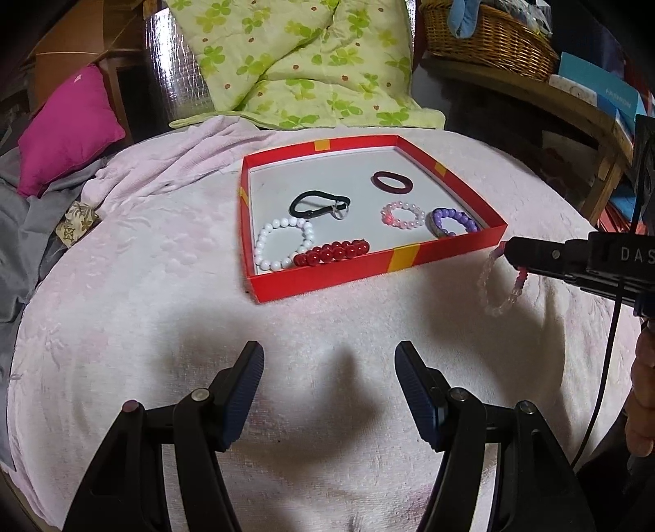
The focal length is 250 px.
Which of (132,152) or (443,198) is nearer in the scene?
(443,198)

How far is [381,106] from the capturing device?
2.079 ft

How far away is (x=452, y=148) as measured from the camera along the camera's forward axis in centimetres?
46.6

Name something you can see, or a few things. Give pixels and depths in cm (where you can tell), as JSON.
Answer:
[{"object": "red tray", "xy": [368, 270], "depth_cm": 20.5}, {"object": "bed", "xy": [163, 307], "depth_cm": 19.8}, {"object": "pale pink beaded bracelet", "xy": [497, 287]}]

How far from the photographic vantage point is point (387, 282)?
8.19 inches

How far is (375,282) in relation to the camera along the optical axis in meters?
0.209

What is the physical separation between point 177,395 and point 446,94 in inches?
50.78

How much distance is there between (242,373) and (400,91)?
0.970 metres

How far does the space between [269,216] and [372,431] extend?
0.768 feet

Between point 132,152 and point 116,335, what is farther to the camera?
point 132,152

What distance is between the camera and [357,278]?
20.9 centimetres

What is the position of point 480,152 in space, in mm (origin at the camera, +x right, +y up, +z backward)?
(375, 312, -471)

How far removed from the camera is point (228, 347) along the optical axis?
0.573ft

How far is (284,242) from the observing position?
0.791 feet

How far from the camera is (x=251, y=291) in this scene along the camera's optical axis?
0.694ft

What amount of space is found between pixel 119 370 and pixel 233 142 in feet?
1.487

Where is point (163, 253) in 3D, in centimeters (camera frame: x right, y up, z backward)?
(-19.1, 3.2, -24.6)

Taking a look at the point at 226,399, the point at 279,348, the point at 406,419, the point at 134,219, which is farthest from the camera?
the point at 134,219
